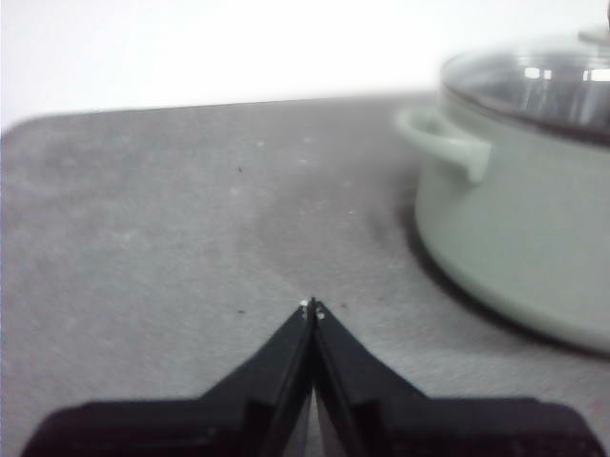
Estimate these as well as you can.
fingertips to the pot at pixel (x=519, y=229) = 6.4 inches
